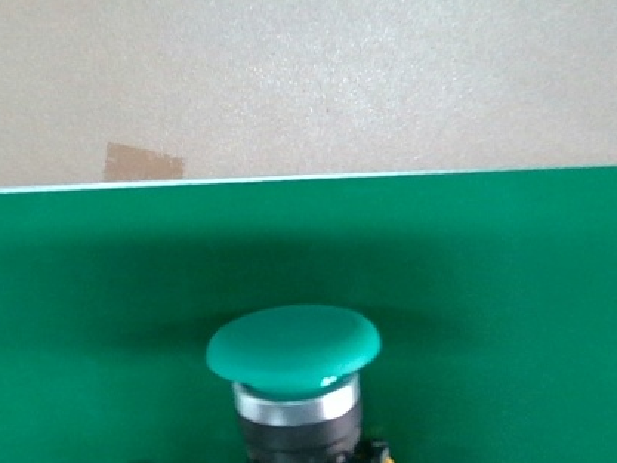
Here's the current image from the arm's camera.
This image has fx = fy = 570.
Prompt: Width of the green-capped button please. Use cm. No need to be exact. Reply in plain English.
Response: Best guess: 4 centimeters.

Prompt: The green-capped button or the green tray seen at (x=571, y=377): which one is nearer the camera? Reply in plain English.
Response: The green-capped button is nearer the lens.

